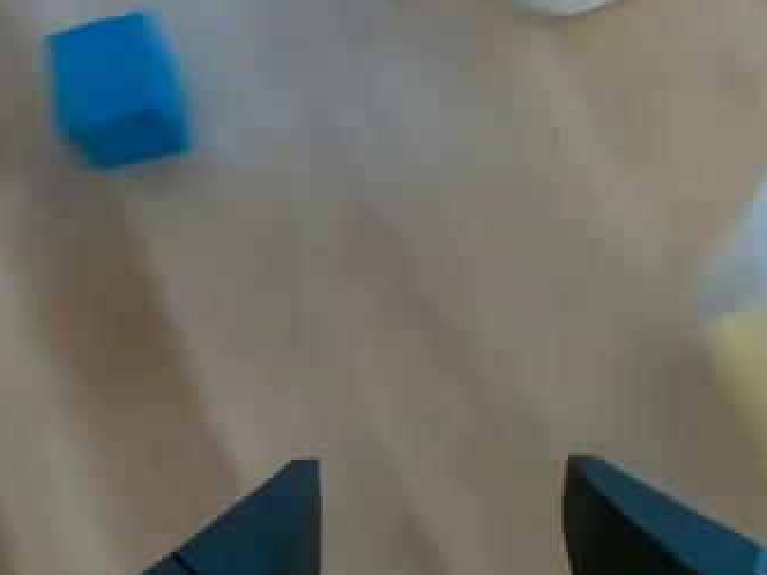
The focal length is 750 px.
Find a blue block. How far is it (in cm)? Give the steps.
Pixel: (116, 84)
Edge pixels: (98, 21), (131, 162)
Size in the image = √((131 − 98)² + (162 − 21)²) = 145 px
Real size ≈ 4.0 cm
Depth = focal length × real size ÷ size in the image = 750 × 4.0 ÷ 145 = 20.7 cm
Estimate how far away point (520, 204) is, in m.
0.229
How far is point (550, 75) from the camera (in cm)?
23.4
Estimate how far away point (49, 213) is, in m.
0.236
